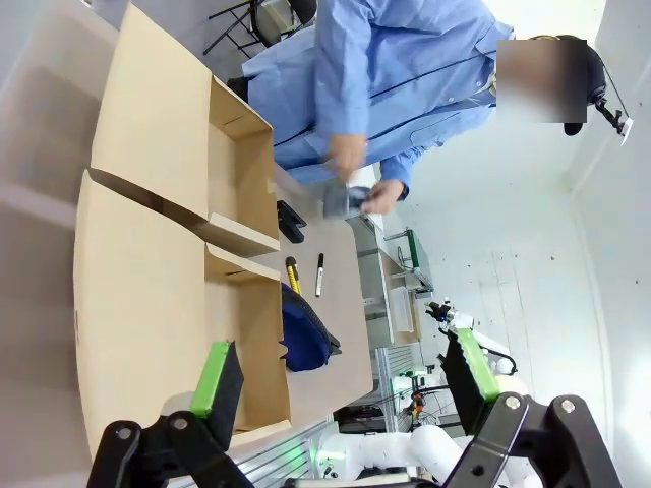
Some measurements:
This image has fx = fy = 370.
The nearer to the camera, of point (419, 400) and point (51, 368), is point (51, 368).
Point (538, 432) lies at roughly 8.1 cm from the camera.
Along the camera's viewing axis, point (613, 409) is 245.1 cm out.
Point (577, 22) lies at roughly 198.5 cm from the camera.
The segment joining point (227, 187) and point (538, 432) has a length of 62.6 cm.
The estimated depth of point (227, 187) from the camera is 63.8 cm.
